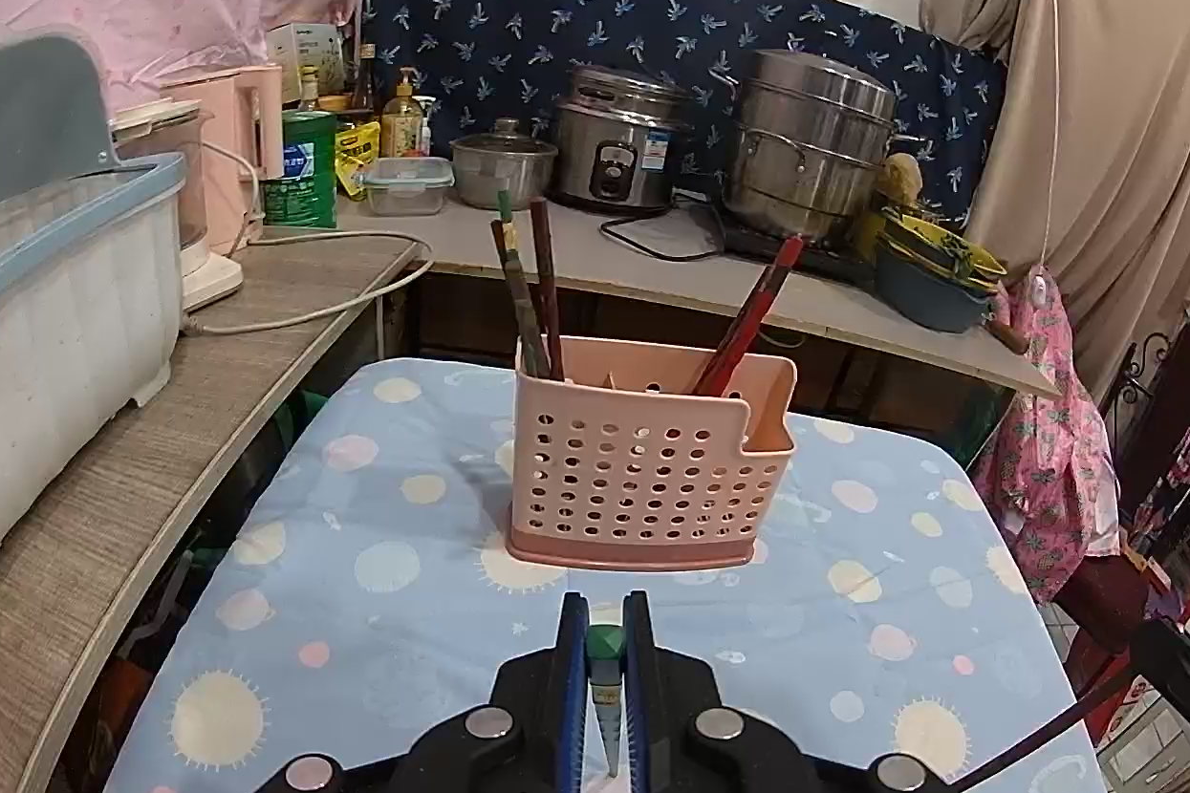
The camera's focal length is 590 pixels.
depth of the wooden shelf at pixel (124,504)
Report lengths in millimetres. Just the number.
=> 294
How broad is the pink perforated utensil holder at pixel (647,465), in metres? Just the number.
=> 0.178
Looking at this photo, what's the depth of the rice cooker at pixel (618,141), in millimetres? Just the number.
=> 898
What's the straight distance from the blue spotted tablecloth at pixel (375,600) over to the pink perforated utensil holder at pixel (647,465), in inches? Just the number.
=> 7.8
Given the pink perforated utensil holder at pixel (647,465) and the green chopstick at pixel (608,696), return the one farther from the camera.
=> pink perforated utensil holder
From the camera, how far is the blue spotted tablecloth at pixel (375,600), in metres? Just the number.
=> 0.358
